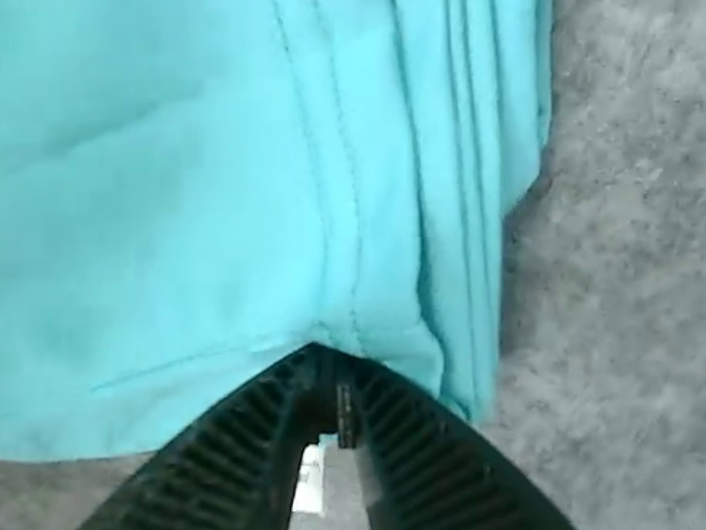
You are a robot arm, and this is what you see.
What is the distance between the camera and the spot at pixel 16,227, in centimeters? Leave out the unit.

14.0

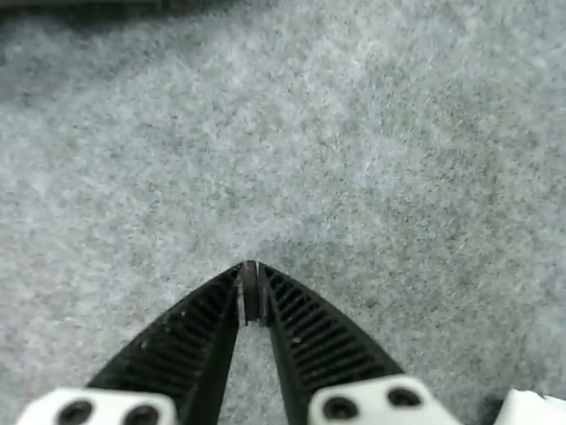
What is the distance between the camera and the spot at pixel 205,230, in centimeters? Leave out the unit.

14.1

